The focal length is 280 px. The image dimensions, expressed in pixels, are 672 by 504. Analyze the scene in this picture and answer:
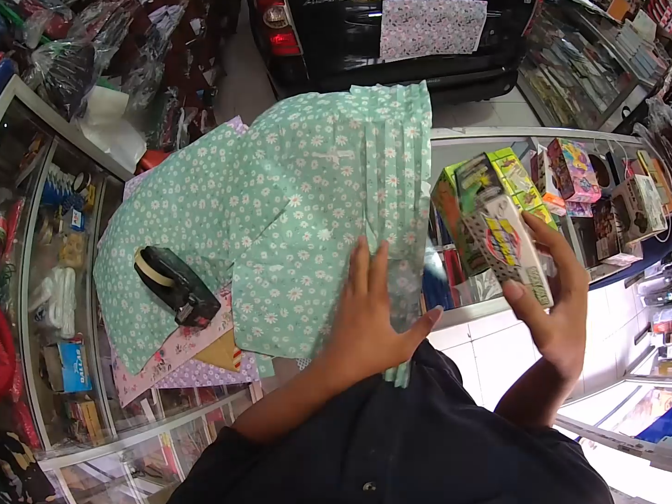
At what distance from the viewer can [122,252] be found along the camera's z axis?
459mm

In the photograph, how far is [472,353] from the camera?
52.58 inches

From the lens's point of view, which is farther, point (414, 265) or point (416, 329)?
point (414, 265)

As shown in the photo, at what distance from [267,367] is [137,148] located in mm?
871

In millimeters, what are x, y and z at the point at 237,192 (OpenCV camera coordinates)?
(-163, -97, 442)

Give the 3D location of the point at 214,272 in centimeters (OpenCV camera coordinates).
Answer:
(-20.6, 3.5, 44.9)

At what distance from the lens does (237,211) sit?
0.428 m

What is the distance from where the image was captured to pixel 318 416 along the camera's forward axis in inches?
11.56

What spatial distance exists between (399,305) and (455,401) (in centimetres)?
15.6

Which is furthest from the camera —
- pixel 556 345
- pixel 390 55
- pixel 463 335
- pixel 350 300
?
pixel 463 335

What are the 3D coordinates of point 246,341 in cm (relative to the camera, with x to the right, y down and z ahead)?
(-14.3, 14.1, 41.7)

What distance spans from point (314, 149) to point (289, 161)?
0.048 m

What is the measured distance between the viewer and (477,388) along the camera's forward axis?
128.4cm

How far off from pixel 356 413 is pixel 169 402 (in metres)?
0.912

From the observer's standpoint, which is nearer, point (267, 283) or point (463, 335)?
point (267, 283)

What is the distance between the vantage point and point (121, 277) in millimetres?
451

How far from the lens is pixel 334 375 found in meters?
0.284

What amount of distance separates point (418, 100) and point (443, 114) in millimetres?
1367

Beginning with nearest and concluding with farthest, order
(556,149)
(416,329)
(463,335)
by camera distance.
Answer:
(416,329) < (556,149) < (463,335)

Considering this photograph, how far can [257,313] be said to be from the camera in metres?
0.415

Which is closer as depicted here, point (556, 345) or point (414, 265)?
point (556, 345)

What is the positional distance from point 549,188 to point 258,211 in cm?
50.1

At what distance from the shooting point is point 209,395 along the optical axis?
1.021m
